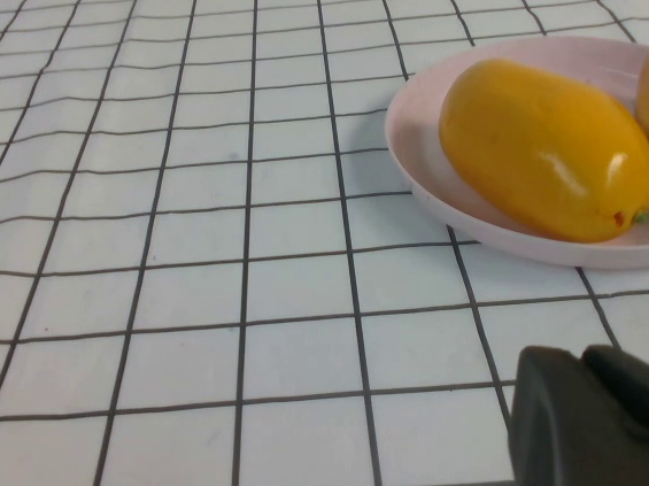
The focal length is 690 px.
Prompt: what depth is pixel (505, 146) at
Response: around 303 millimeters

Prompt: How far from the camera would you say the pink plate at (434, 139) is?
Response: around 378 millimeters

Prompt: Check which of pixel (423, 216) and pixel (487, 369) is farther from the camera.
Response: pixel (423, 216)

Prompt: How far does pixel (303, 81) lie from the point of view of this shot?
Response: around 445 millimeters

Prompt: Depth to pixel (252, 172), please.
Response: around 375 millimeters

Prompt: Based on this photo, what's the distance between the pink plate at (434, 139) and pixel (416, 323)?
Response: around 130 millimeters

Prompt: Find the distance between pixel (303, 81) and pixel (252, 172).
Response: around 100 millimeters

